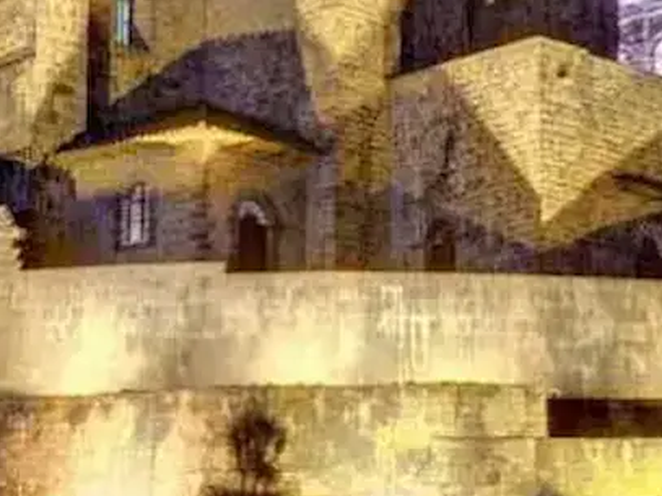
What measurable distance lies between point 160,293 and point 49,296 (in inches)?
62.4

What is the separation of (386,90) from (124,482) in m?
12.5

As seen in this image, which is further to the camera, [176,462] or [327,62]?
[327,62]

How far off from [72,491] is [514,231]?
10.0 meters

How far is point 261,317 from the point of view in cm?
2560

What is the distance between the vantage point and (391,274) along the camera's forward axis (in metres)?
25.3

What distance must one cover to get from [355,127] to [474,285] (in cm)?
1013

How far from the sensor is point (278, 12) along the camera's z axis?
3671 cm

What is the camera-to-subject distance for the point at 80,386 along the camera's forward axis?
26.3 metres

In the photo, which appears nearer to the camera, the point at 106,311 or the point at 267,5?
the point at 106,311

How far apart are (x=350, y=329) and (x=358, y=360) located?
38 centimetres

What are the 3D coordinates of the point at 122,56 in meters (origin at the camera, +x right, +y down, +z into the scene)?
(-3.54, -3.26, 36.84)

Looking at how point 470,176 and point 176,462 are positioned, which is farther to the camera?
point 470,176

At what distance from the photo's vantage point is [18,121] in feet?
117

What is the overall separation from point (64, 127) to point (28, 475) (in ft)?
37.8

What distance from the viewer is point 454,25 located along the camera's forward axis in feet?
121

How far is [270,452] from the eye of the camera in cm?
2379

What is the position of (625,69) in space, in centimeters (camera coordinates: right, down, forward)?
(464, -282, 3388)

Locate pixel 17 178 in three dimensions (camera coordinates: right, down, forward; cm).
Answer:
(-514, -114, 3543)

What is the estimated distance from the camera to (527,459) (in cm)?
2270

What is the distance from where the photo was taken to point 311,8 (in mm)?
35752
